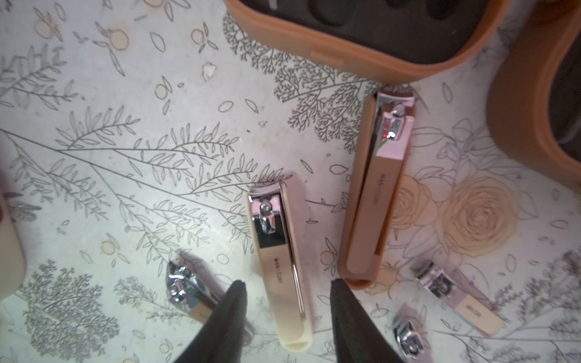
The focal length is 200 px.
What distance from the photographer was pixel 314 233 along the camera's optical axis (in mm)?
107

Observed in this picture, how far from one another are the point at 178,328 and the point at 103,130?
108 mm

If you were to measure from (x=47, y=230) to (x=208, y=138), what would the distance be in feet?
0.332

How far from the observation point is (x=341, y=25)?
0.257ft

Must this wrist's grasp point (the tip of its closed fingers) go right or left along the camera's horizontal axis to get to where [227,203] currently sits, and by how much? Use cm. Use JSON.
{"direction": "left", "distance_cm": 3.1}

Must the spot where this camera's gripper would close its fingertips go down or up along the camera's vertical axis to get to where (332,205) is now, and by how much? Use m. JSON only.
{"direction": "up", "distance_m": 0.038}

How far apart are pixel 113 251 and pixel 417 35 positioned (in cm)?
17.1

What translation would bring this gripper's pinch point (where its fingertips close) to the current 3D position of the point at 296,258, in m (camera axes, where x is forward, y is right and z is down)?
(0.005, 0.004, -0.014)

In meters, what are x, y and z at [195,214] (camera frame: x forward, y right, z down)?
(0.106, -0.047, 0.018)

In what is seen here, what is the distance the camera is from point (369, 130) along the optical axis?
0.280 ft

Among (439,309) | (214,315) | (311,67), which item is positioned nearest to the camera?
(214,315)

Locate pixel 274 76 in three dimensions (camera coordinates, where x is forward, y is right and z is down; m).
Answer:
(0.094, -0.006, -0.044)

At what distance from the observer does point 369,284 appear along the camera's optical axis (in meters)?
0.105

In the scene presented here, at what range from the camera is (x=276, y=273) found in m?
0.097

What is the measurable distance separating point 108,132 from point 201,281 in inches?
3.32

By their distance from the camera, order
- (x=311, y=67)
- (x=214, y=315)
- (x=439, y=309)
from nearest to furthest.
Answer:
(x=214, y=315) < (x=311, y=67) < (x=439, y=309)

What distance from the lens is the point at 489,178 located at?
0.323 feet

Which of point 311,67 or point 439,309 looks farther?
point 439,309

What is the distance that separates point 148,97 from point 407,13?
114mm

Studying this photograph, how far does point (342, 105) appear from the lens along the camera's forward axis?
0.314 feet

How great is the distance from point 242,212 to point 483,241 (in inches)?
4.93

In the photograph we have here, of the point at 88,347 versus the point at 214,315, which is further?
the point at 88,347

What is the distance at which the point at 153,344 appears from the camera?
0.121 metres

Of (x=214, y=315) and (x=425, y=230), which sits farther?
(x=425, y=230)

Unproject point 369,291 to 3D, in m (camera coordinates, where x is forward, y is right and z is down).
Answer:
(0.112, 0.045, 0.058)

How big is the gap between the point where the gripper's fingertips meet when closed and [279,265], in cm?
1.3

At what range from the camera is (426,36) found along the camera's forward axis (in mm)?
76
